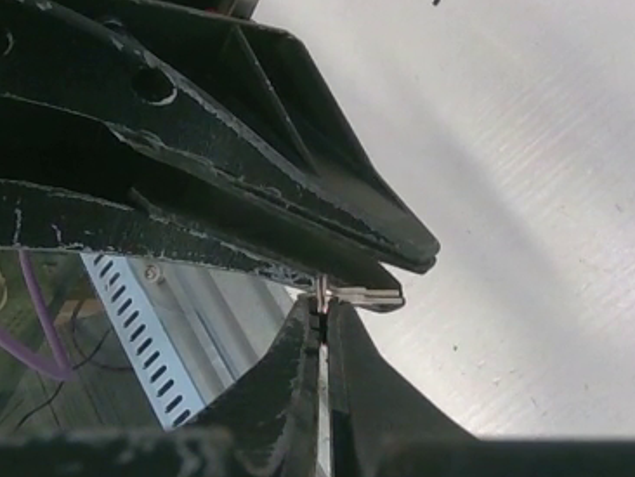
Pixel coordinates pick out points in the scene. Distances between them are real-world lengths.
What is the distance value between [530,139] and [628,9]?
2.98 inches

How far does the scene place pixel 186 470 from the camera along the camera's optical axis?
0.110 ft

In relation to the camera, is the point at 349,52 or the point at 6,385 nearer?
the point at 349,52

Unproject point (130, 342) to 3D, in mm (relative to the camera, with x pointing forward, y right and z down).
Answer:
(460, -126, 70)

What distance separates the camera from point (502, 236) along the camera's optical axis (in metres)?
0.337

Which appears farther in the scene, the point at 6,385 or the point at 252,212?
the point at 6,385

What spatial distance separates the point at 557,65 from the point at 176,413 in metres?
0.307

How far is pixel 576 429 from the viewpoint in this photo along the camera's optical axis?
0.310m

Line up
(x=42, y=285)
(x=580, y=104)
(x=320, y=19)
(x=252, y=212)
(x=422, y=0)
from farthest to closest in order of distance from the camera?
1. (x=42, y=285)
2. (x=320, y=19)
3. (x=422, y=0)
4. (x=580, y=104)
5. (x=252, y=212)

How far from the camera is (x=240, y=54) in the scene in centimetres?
17.7

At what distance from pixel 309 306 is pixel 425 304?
8.81 inches

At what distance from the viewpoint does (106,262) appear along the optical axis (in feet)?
1.577

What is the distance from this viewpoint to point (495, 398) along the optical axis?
13.01 inches

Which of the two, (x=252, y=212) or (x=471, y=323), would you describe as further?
(x=471, y=323)

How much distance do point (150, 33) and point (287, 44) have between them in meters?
0.046

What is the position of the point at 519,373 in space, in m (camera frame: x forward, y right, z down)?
(0.326, 0.098, 0.066)

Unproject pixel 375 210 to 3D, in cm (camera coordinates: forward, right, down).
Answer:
(16.7, 1.4, -0.7)

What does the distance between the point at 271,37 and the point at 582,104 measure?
0.194 metres

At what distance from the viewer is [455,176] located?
13.86 inches

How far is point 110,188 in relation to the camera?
16.0 centimetres

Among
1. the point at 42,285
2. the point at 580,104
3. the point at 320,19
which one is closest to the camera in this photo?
the point at 580,104

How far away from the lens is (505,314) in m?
0.332

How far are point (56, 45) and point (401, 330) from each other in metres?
0.260
